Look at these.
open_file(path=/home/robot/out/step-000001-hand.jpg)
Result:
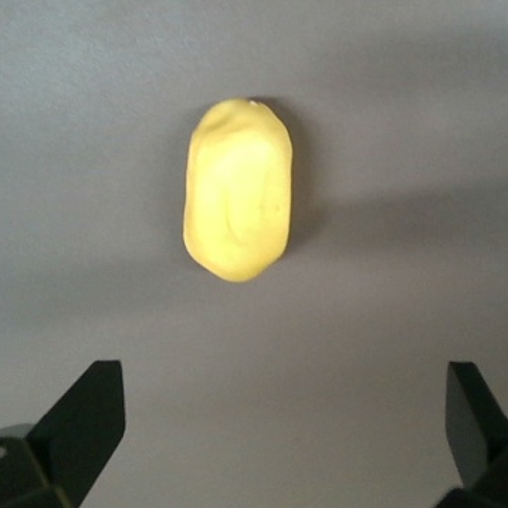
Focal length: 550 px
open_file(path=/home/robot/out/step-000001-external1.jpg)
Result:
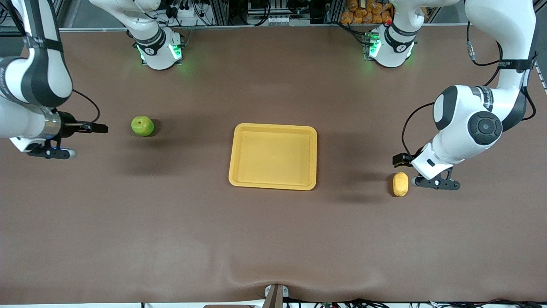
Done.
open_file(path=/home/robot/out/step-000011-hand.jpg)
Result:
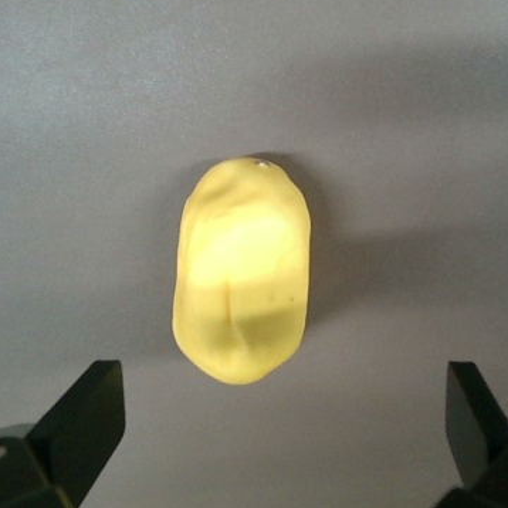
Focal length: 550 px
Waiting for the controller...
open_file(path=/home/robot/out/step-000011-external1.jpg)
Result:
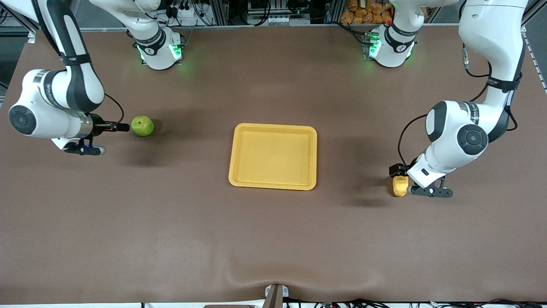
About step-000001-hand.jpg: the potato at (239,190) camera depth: 252 mm
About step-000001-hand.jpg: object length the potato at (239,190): 88 mm
